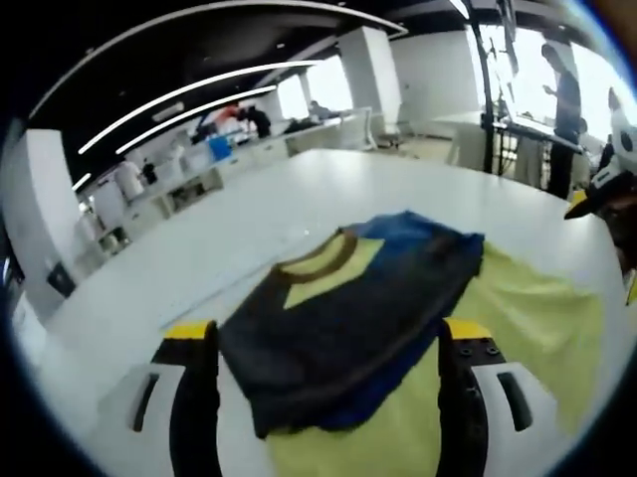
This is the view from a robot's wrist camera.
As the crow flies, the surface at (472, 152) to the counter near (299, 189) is 1.80 metres.
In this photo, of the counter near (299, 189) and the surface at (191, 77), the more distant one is the surface at (191, 77).
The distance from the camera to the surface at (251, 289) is 0.26 metres.
